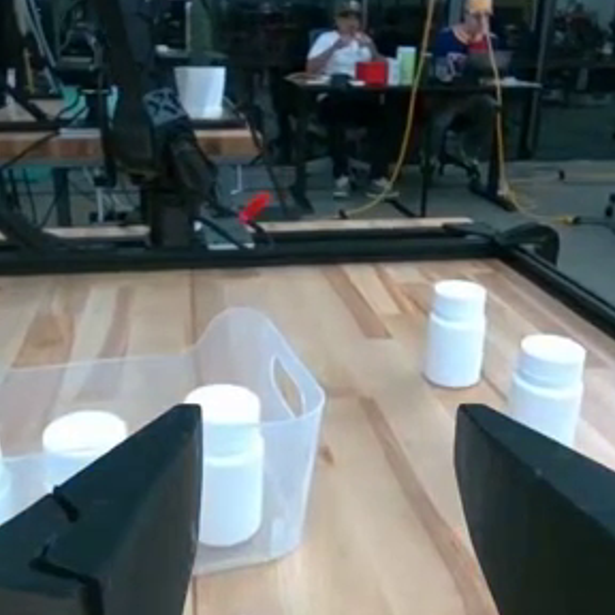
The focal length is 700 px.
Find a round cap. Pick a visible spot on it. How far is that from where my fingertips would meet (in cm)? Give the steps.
Where the fingertips would meet: at (343, 445), depth: about 10.9 cm
Round cap: at (549, 355), depth: about 39.5 cm
Ahead = object depth - fingertip depth = 39.5 - 10.9 = 28.6 cm
Right of the fingertips: about 14.6 cm
Down from the fingertips: about -0.2 cm
Total distance = sqrt(ahead^2 + right^2 + down^2) = sqrt(28.6^2 + 14.6^2 + (-0.2)^2) = 32.1 cm
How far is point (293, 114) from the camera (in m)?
4.37
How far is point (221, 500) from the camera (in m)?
0.33
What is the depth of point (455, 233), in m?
0.84
